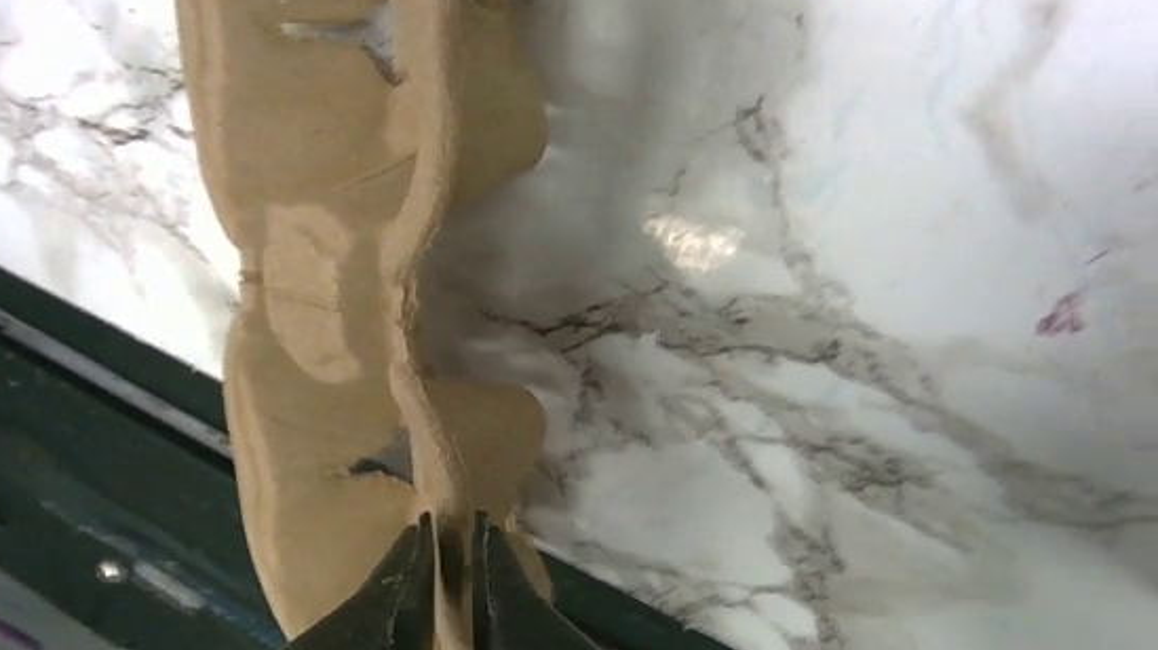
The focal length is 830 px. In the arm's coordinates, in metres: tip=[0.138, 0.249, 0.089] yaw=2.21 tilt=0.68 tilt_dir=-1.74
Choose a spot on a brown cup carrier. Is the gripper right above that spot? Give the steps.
Brown cup carrier: at (363, 91)
Spot straight below the gripper: (467, 533)
Offset right in the image ~ -0.061 m
Offset up in the image ~ 0.075 m
Image right, in the arm's axes = (cos(yaw), sin(yaw)) = (cos(2.21), sin(2.21)) = (-0.597, 0.803)
Image up, in the arm's axes = (-sin(yaw), cos(yaw)) = (-0.803, -0.597)
Move = offset right * image right + offset up * image up = -0.061 * (-0.597, 0.803) + 0.075 * (-0.803, -0.597) = (-0.024, -0.094) m
New position = tip + move = (0.138, 0.249) + (-0.024, -0.094) = (0.114, 0.155) m
Length of the move = sqrt((-0.024)**2 + (-0.094)**2) = 0.097 m
Lined up (within 0.02 m)? 0.097 >= 0.02, so no
